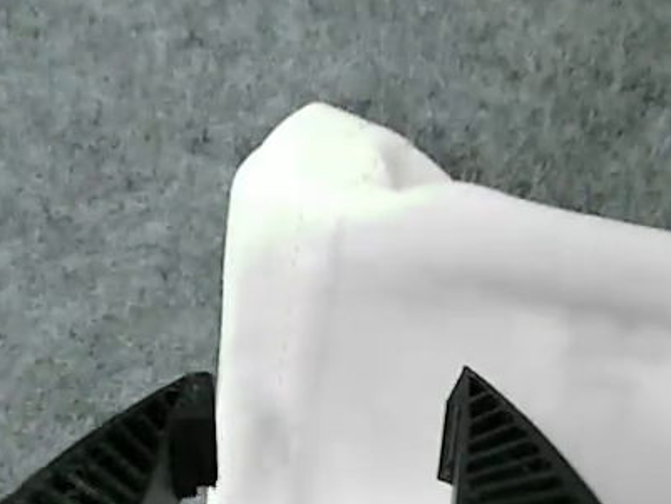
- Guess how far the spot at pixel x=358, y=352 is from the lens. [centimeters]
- 15.0 cm.
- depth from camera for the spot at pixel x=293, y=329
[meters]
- 0.149 m.
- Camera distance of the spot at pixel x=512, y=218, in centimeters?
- 14.8 cm.
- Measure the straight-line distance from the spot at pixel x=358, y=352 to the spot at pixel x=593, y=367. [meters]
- 0.043 m.
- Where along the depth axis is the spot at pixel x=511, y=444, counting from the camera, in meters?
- 0.110 m.
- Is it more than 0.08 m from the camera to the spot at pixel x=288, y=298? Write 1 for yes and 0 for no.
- 1
